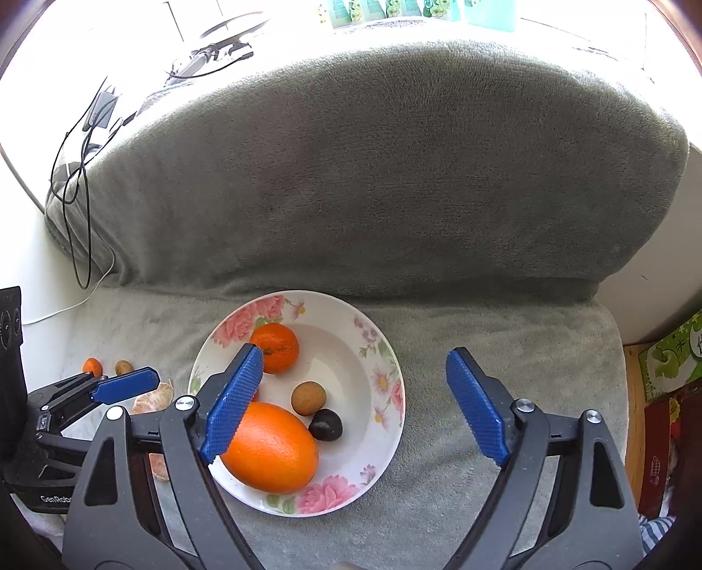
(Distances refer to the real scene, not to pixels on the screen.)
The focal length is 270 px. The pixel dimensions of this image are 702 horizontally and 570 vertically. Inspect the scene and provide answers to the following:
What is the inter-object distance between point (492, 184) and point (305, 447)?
0.631 feet

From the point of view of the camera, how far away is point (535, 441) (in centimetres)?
5.0

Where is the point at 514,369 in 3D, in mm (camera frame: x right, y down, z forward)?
(128, 74, 177)

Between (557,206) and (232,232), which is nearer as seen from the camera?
(557,206)

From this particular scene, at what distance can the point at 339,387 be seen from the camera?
198 mm

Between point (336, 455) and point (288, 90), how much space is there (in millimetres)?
231

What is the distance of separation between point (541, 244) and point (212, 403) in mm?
210

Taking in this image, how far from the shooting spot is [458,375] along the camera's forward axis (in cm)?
9.8

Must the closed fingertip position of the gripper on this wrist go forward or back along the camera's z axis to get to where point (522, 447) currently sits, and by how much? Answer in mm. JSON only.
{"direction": "back", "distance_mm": 80}

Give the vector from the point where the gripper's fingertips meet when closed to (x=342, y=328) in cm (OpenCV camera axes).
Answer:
(-0.9, 0.3, 7.7)

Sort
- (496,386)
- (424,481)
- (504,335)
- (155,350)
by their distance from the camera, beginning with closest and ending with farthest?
(496,386) → (424,481) → (504,335) → (155,350)

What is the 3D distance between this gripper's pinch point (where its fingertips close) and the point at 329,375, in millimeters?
90

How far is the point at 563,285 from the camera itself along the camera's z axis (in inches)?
7.49

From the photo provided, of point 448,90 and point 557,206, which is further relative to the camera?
point 557,206

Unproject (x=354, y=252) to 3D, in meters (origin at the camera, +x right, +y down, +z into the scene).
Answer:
(0.001, -0.019, 0.209)

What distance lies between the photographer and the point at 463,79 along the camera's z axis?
92 mm

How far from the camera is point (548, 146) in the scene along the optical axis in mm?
103

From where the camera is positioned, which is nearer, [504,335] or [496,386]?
[496,386]

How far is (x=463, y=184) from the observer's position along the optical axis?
0.140 meters

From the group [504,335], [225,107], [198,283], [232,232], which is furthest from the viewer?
[198,283]

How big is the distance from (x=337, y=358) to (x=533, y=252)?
17.3 centimetres

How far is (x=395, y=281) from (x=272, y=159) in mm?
136

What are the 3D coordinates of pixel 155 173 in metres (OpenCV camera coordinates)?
(-0.159, -0.083, 0.164)

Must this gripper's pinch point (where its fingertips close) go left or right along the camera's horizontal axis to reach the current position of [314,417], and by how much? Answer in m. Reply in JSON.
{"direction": "left", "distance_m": 0.029}

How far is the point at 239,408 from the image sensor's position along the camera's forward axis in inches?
3.31

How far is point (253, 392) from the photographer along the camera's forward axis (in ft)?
0.323

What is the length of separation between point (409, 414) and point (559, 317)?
16.0 centimetres
